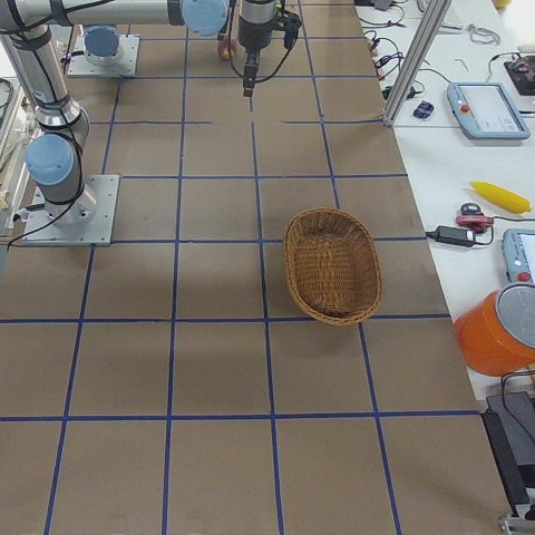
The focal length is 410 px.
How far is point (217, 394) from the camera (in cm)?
97.3
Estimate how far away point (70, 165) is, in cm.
104.5
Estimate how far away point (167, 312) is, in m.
1.078
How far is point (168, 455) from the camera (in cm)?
90.9
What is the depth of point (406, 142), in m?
1.478
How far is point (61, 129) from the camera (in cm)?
107.6
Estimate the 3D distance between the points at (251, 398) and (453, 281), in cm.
70.8
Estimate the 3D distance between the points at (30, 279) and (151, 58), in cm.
100.1
